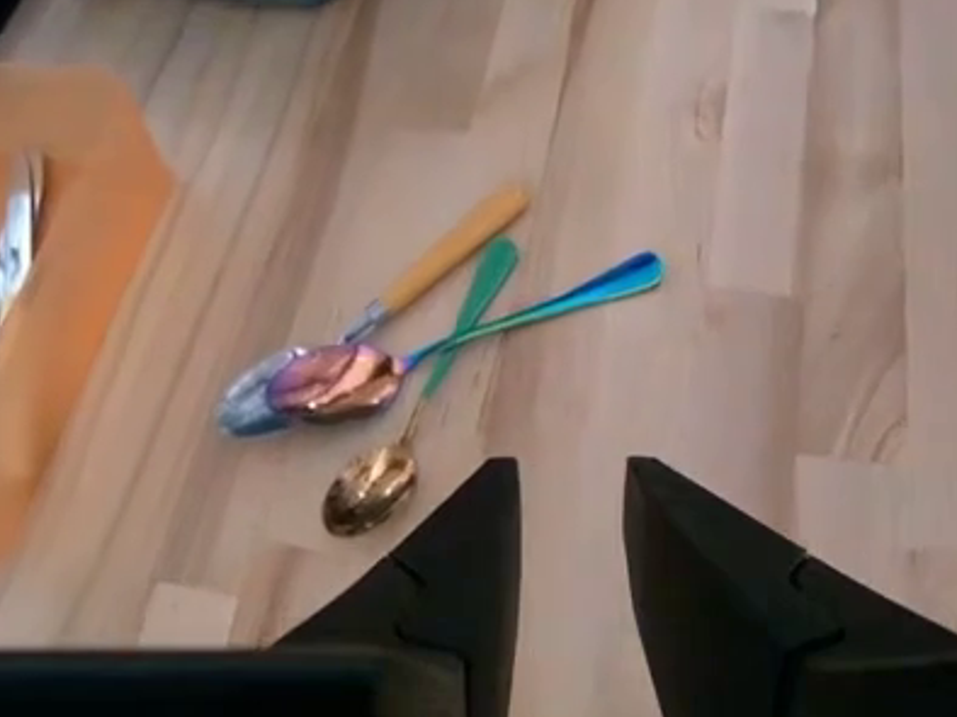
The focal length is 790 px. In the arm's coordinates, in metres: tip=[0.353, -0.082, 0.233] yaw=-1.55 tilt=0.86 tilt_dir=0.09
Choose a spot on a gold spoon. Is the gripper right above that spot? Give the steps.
Gold spoon: at (367, 494)
Going straight down, the gripper lands at: (578, 697)
Error right in the image ~ -0.087 m
Error up in the image ~ 0.082 m
Image right, in the arm's axes = (cos(yaw), sin(yaw)) = (cos(-1.55), sin(-1.55)) = (0.021, -1.000)
Image up, in the arm's axes = (-sin(yaw), cos(yaw)) = (1.000, 0.021)
Move = error right * image right + error up * image up = -0.087 * (0.021, -1.000) + 0.082 * (1.000, 0.021) = (0.080, 0.089) m
Target = tip + move = (0.353, -0.082) + (0.080, 0.089) = (0.433, 0.007) m
Length of the move = sqrt(0.080**2 + 0.089**2) = 0.120 m
Lined up (within 0.02 m)? 0.120 >= 0.02, so no
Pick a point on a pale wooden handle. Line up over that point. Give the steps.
Pale wooden handle: at (445, 256)
Going straight down, the gripper lands at: (578, 697)
Error right in the image ~ -0.058 m
Error up in the image ~ 0.210 m
Image right, in the arm's axes = (cos(yaw), sin(yaw)) = (cos(-1.55), sin(-1.55)) = (0.021, -1.000)
Image up, in the arm's axes = (-sin(yaw), cos(yaw)) = (1.000, 0.021)
Move = error right * image right + error up * image up = -0.058 * (0.021, -1.000) + 0.210 * (1.000, 0.021) = (0.209, 0.062) m
Target = tip + move = (0.353, -0.082) + (0.209, 0.062) = (0.562, -0.020) m
Length of the move = sqrt(0.209**2 + 0.062**2) = 0.218 m
Lined up before moving (within 0.02 m)? 0.218 >= 0.02, so no
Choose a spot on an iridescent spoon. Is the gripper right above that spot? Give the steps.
Iridescent spoon: at (355, 375)
Going straight down, the gripper lands at: (578, 697)
Error right in the image ~ -0.096 m
Error up in the image ~ 0.138 m
Image right, in the arm's axes = (cos(yaw), sin(yaw)) = (cos(-1.55), sin(-1.55)) = (0.021, -1.000)
Image up, in the arm's axes = (-sin(yaw), cos(yaw)) = (1.000, 0.021)
Move = error right * image right + error up * image up = -0.096 * (0.021, -1.000) + 0.138 * (1.000, 0.021) = (0.136, 0.099) m
Target = tip + move = (0.353, -0.082) + (0.136, 0.099) = (0.489, 0.017) m
Length of the move = sqrt(0.136**2 + 0.099**2) = 0.168 m
Lined up (within 0.02 m)? 0.168 >= 0.02, so no
